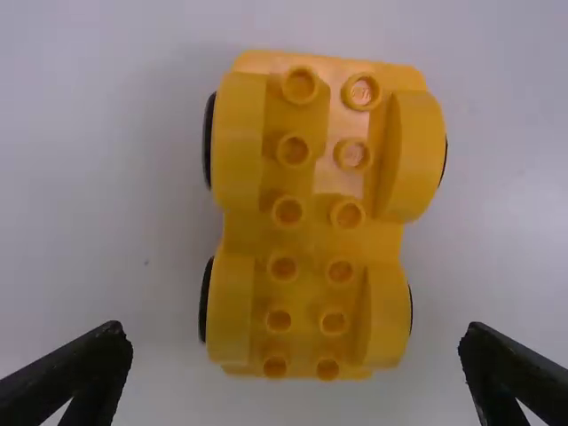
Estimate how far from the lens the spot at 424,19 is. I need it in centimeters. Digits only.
10.3
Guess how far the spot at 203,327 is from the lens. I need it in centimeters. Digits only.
9.3
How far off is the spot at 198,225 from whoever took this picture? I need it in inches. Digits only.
4.5
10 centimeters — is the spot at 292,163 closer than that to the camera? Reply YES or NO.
YES.
